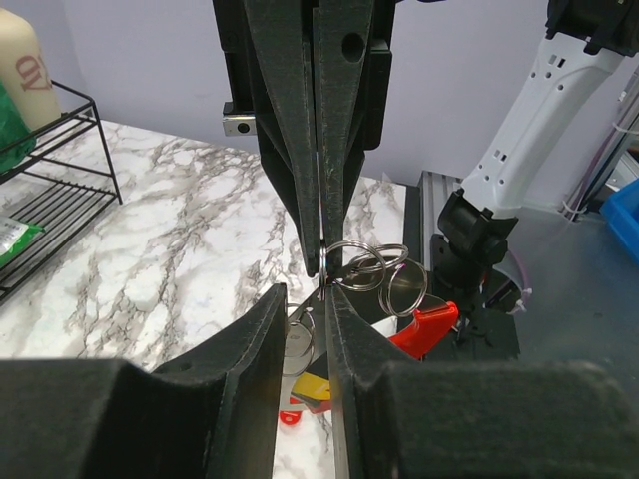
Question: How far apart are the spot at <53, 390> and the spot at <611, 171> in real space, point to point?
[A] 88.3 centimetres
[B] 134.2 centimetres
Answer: [A] 88.3 centimetres

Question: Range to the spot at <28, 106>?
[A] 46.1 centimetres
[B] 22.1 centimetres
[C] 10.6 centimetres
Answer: [A] 46.1 centimetres

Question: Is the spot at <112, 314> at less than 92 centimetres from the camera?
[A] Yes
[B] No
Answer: [A] Yes

